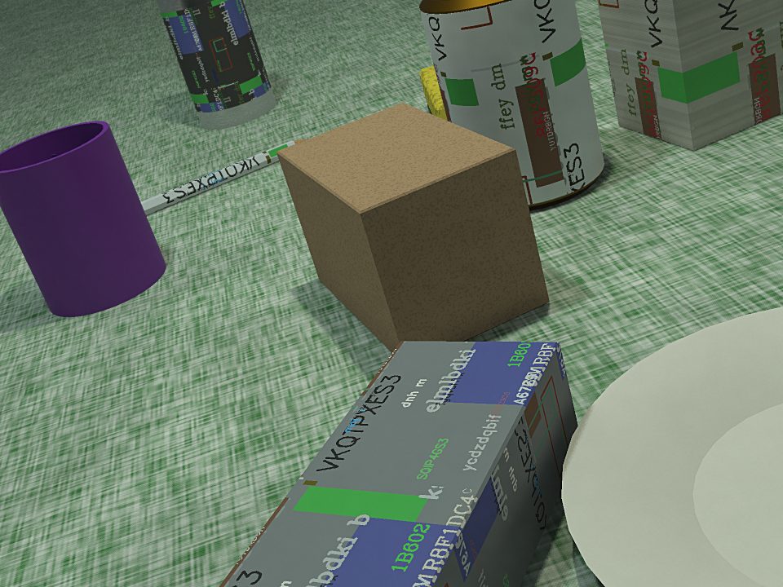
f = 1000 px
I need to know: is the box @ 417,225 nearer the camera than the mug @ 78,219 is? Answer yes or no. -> Yes
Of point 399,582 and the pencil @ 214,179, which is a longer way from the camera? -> The pencil @ 214,179
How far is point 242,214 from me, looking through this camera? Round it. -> About 61 centimetres
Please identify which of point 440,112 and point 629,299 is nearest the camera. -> Point 629,299
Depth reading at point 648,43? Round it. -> About 52 centimetres
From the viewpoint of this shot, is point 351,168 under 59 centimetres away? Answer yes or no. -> Yes
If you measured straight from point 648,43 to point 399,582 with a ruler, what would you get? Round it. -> About 37 centimetres
